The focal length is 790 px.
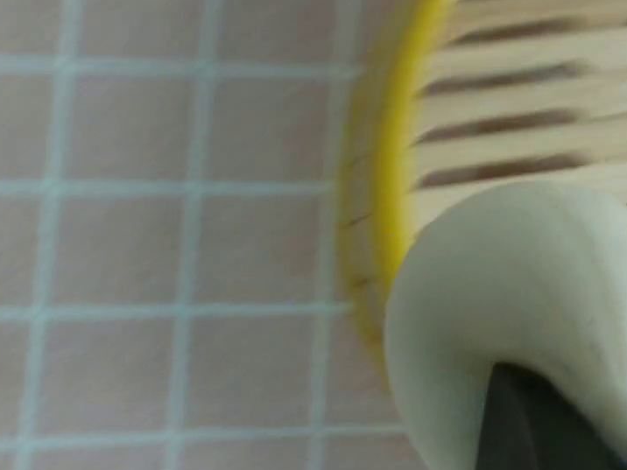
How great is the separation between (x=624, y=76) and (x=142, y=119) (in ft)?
0.52

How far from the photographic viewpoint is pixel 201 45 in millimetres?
277

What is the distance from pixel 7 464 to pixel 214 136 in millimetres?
130

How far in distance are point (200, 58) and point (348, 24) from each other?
0.06 metres

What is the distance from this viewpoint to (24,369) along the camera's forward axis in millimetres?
258

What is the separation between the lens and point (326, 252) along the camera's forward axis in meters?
0.28

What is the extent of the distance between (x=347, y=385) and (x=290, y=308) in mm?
33

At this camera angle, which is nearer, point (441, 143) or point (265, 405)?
point (441, 143)

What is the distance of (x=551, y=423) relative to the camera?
0.327ft

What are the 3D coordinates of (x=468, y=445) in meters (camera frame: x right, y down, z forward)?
(0.022, 0.030, 0.117)

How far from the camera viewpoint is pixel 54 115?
0.27 metres

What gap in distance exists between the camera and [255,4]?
0.921 ft

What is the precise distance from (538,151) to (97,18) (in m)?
0.15

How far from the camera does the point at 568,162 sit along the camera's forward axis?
25.7 centimetres

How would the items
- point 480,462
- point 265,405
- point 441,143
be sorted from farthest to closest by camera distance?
1. point 265,405
2. point 441,143
3. point 480,462

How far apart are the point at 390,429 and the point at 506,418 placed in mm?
173

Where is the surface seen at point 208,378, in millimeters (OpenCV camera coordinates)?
(-36, 49, 267)

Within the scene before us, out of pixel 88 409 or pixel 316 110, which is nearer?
pixel 88 409

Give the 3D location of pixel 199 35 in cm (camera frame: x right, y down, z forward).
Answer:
(-4.0, -7.1, 27.7)

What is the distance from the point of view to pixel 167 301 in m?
0.27

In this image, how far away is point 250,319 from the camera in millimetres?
271

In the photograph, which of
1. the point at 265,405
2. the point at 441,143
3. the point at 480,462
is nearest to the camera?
the point at 480,462
